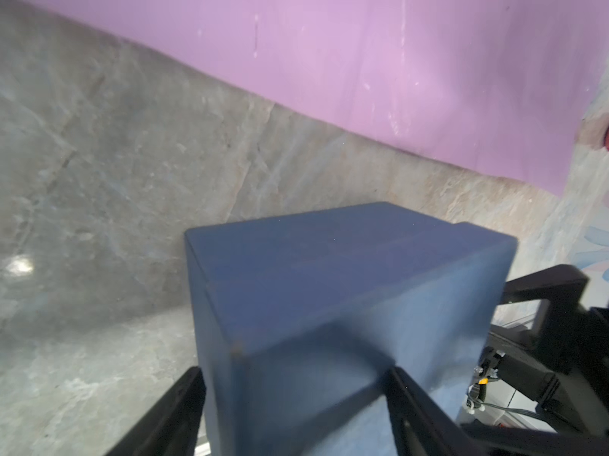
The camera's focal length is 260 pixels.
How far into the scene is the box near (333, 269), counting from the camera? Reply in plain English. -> From the lens, the box near (333, 269) is about 8.7 centimetres away.
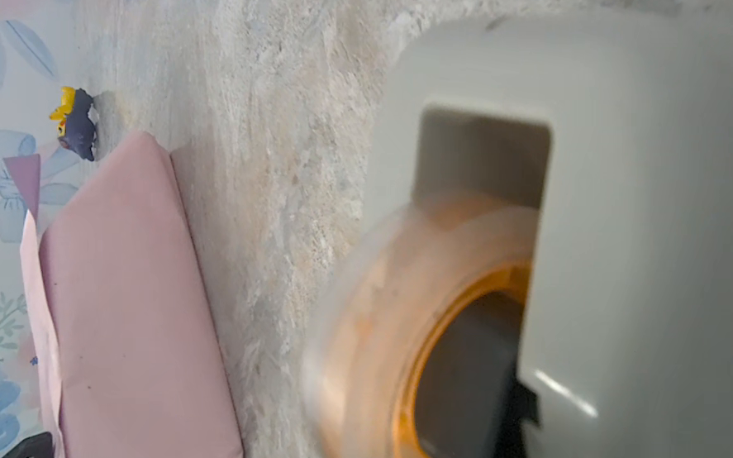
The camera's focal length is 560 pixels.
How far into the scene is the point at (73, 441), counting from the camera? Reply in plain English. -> From the lens, the point at (73, 441) is about 24.7 centimetres away.
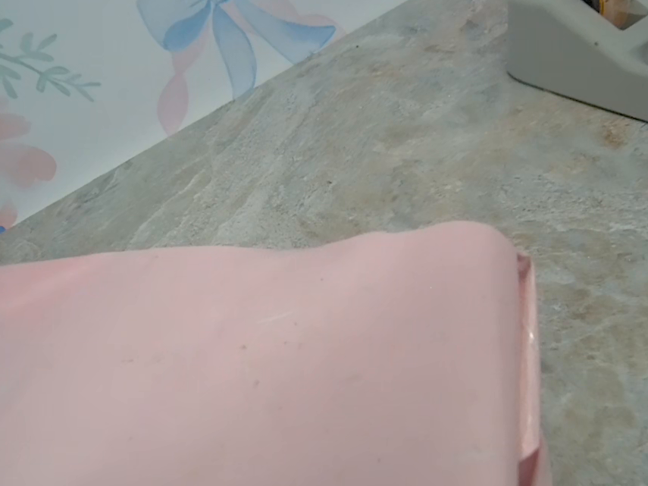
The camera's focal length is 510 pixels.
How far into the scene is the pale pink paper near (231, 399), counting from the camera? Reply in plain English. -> From the lens, the pale pink paper near (231, 399) is about 12.4 centimetres away.
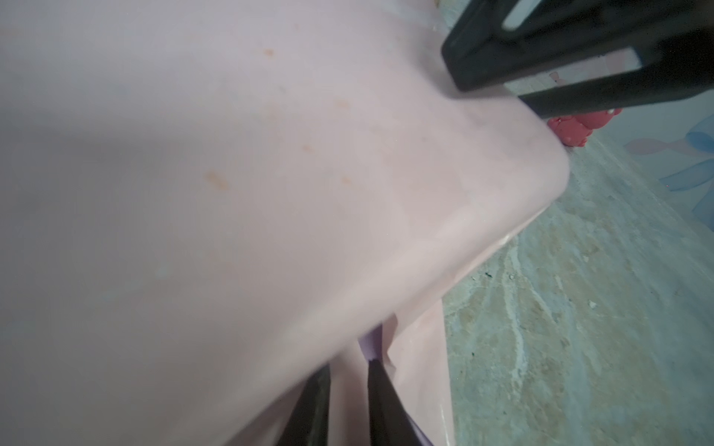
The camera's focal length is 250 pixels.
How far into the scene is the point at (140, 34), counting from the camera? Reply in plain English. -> From the lens, the point at (140, 34) is about 4.9 centimetres away.
